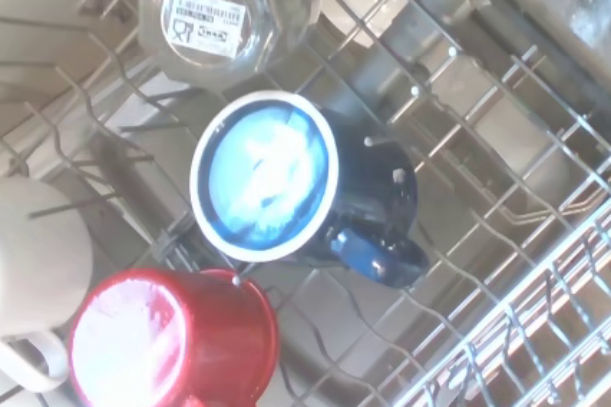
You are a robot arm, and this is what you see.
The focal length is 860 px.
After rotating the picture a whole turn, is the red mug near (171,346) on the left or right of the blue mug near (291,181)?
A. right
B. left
B. left
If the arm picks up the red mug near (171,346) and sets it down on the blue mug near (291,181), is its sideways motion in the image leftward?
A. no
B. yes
A. no
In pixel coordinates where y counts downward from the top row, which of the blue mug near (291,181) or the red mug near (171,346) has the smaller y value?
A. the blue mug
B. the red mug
A. the blue mug
